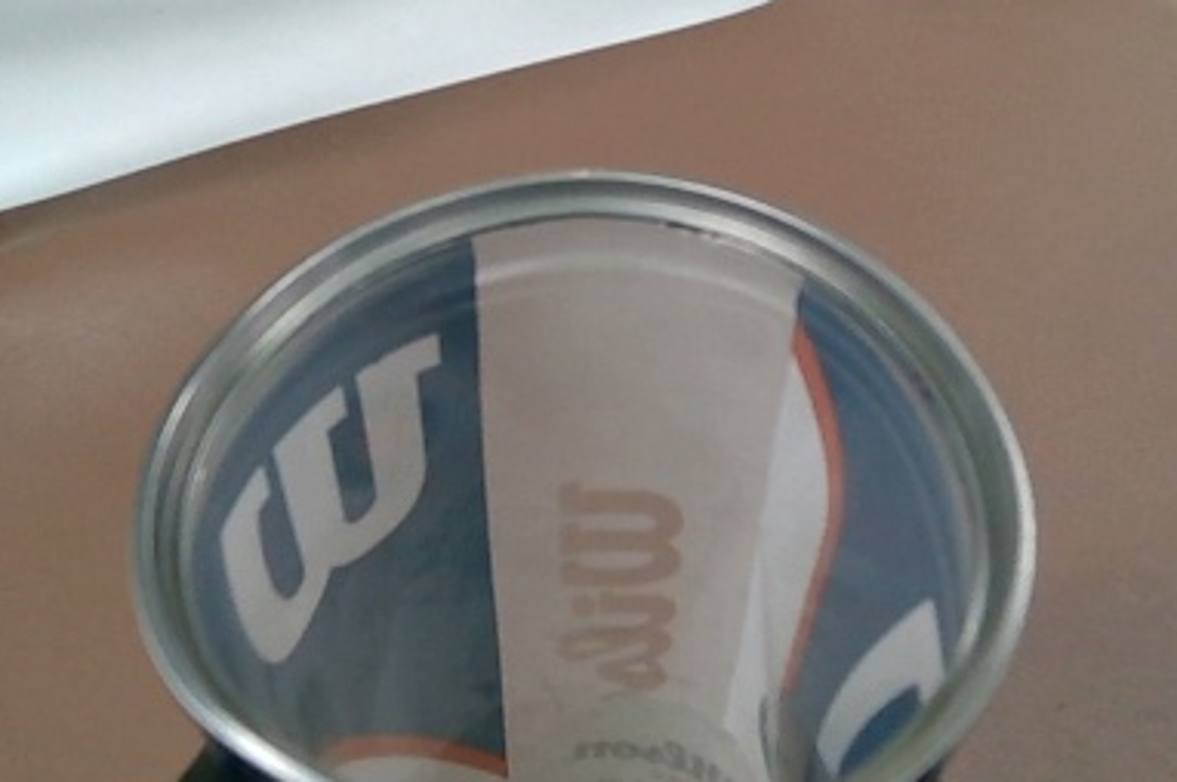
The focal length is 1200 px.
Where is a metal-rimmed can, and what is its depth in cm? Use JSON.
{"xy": [580, 568], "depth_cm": 16.5}
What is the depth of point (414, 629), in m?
0.158
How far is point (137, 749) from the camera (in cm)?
27.9
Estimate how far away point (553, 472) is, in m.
0.157
